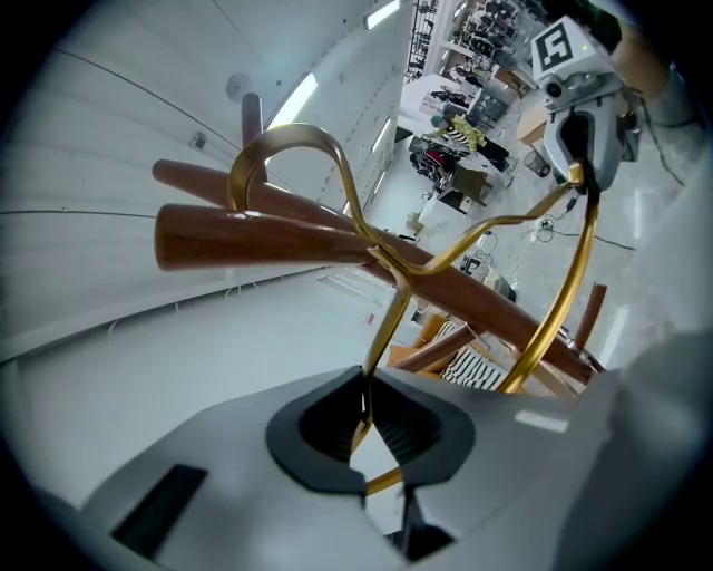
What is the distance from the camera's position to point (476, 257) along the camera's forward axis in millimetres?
1973

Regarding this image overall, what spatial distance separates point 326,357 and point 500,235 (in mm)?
2500

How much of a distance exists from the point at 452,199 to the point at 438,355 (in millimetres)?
3791

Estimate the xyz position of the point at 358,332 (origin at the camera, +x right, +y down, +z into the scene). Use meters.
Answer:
(-0.008, 0.636, 2.129)

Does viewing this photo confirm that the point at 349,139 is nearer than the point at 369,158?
Yes

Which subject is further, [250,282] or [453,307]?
[250,282]

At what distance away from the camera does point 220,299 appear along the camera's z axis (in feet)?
4.636

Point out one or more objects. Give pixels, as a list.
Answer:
- wooden peg (251,235)

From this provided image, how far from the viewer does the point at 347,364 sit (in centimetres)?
146.8

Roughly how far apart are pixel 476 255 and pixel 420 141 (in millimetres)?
5380

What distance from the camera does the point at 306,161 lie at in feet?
6.689

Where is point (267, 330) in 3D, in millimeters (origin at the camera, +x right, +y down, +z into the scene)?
(-836, 431, 1410)

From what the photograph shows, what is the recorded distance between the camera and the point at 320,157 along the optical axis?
227.4cm

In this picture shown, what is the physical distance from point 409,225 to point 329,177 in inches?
137.66

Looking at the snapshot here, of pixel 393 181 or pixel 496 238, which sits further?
pixel 393 181

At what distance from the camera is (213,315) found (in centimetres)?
119.3

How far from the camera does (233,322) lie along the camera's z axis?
125.9cm

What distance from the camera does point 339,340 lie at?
178.1 centimetres
